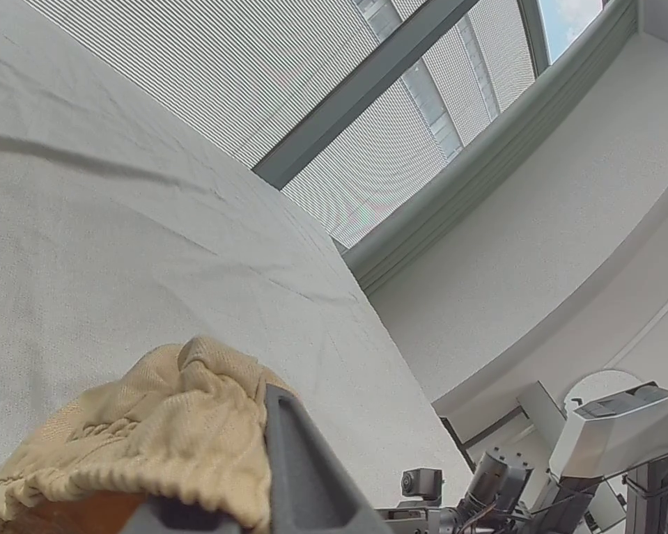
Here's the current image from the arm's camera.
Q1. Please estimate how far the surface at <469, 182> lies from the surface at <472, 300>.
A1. around 65 centimetres

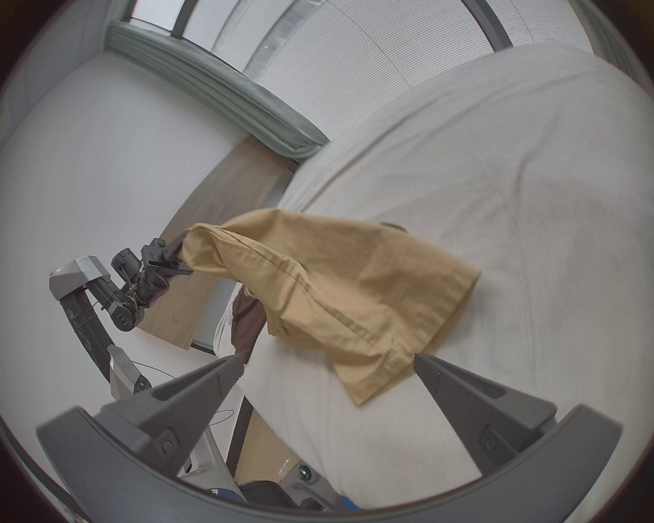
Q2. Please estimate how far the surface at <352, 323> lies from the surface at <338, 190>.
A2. around 47 centimetres

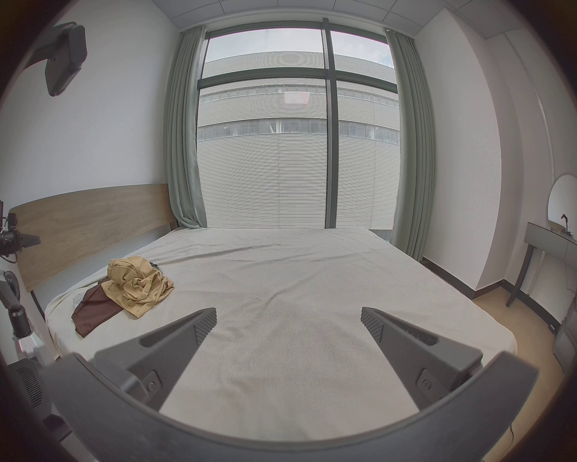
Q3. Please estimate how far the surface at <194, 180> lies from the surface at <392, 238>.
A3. around 206 centimetres

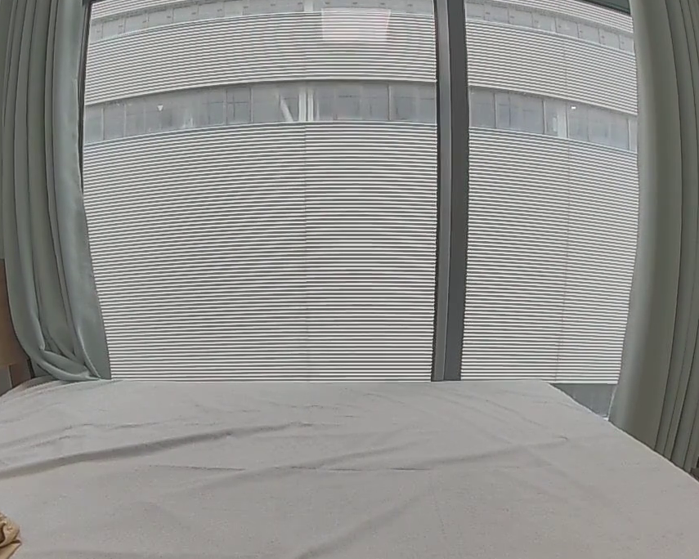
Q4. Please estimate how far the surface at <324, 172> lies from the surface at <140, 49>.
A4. around 88 centimetres

